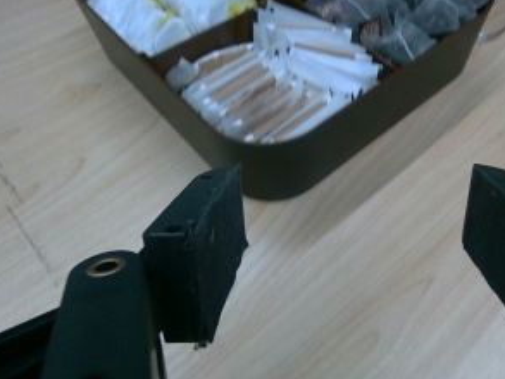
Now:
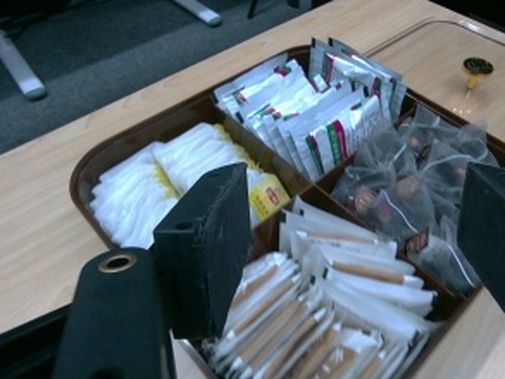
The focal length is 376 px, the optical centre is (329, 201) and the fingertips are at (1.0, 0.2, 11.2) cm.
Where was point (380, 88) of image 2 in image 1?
out of view
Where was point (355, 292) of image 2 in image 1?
[312, 62]
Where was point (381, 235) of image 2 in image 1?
[339, 24]
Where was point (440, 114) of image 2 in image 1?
out of view
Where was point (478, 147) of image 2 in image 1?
out of view
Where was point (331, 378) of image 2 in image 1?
[284, 113]
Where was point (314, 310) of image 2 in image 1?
[275, 71]
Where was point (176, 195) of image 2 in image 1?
[163, 9]
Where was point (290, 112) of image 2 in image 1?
out of view
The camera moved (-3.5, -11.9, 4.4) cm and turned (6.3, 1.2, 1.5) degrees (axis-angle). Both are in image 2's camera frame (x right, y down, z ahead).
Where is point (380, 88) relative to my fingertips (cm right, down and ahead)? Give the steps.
In image 1: out of view, so can't triangulate
Depth by eye ≈ 31.2 cm
Right of the camera = (x - centre x) · depth / focal length = (380 - 329) · 31.2 / 376 = 4.2 cm
Down from the camera = (y - centre y) · depth / focal length = (88 - 201) · 31.2 / 376 = -9.4 cm
Offset = (right, down, depth) - fingertips = (4.2, -9.4, 31.2) - (1.0, 0.2, 11.2) = (3.2, -9.6, 20.0) cm
Is that point where the fingertips would close? no
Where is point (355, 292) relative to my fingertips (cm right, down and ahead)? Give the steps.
In image 1: (312, 62)
Lens distortion: small
With the camera's turn undone = (312, 62) rotated by (-6.3, -1.2, -1.5) degrees = (302, 108)
Shift in y = 108 - 292 = -184 px
Pixels from centre = 108 - 201 = -93 px
Depth = (focal length · move down - pixels from centre · move ahead) / shift = (376 · (-11.9) - (-93) · 4.4) / (-184) = (-4474.4 - (-409.2)) / (-184) = -4065.2 / (-184) = 22.1 cm
Right of the camera = (x - centre x) · depth / focal length = (355 - 329) · 22.1 / 376 = 1.5 cm
Down from the camera = (y - centre y) · depth / focal length = (292 - 201) · 22.1 / 376 = 5.3 cm
Offset = (right, down, depth) - fingertips = (1.5, 5.3, 22.1) - (1.0, 0.2, 11.2) = (0.5, 5.1, 10.9) cm
Is that point where the fingertips would close? no
